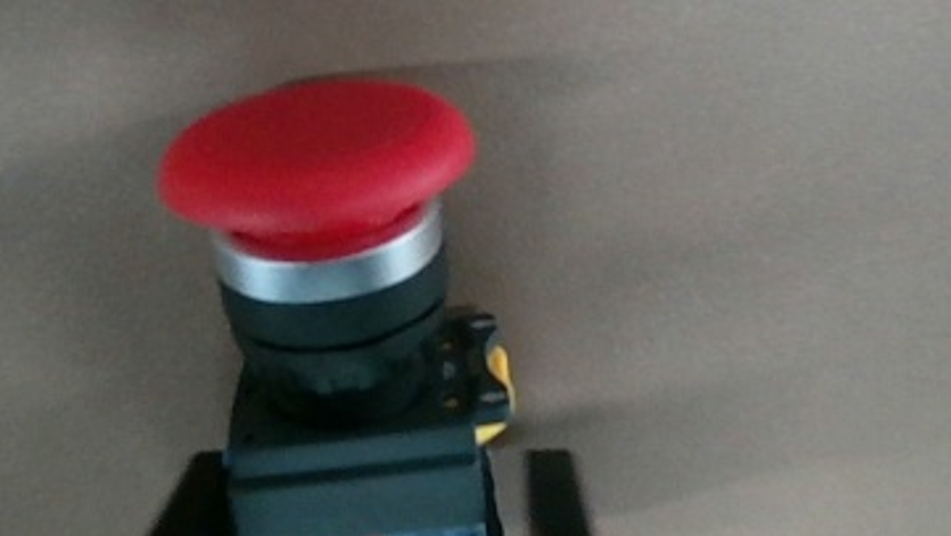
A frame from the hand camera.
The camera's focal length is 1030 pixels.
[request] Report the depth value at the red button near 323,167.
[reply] About 11.9 centimetres.
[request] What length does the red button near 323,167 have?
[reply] About 3.7 centimetres.
